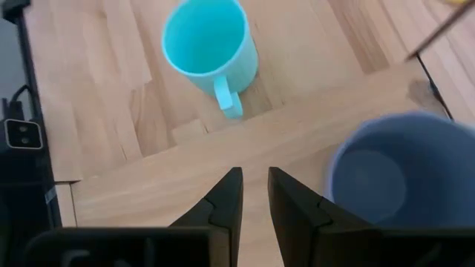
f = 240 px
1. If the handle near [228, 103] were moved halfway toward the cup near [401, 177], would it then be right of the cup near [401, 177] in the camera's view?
No.
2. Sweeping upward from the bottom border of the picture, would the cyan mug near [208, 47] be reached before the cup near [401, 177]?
No.
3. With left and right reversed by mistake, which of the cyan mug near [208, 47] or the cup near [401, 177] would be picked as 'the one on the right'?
The cyan mug.
